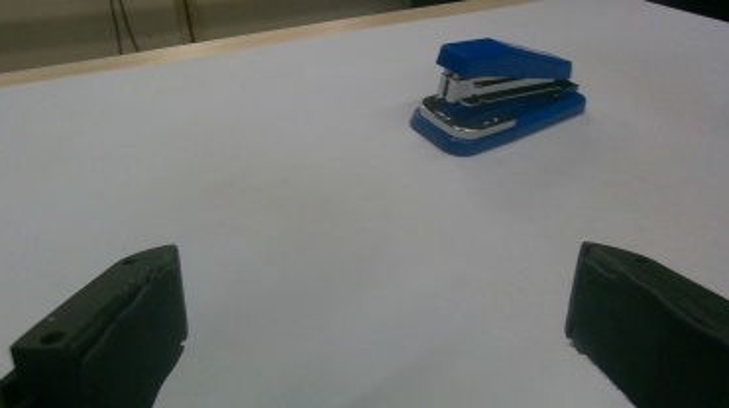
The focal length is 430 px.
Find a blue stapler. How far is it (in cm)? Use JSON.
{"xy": [507, 93], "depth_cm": 28.4}
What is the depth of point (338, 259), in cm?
20.5
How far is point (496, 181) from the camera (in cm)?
25.4
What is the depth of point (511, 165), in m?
0.267
